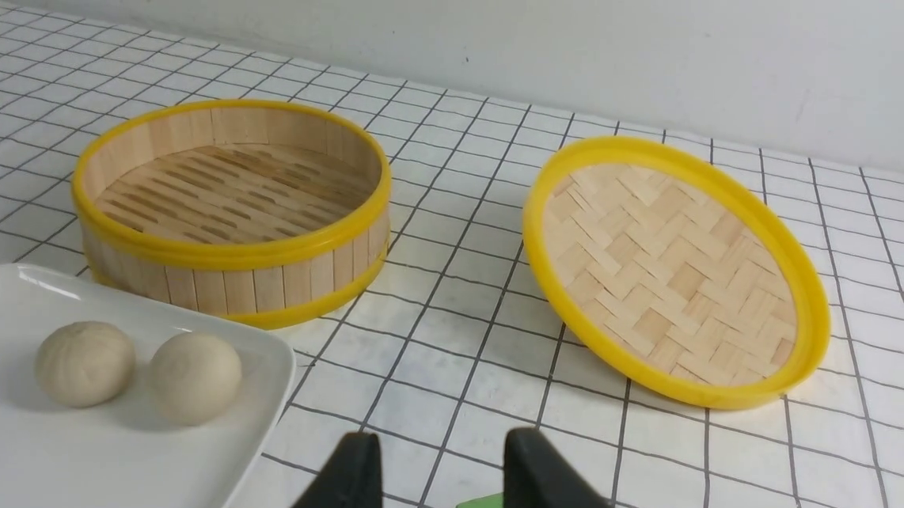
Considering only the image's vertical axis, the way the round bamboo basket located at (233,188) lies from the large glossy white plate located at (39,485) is up.
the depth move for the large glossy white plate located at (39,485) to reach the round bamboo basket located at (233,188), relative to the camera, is farther
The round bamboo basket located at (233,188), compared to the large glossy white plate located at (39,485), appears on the right side in the image.
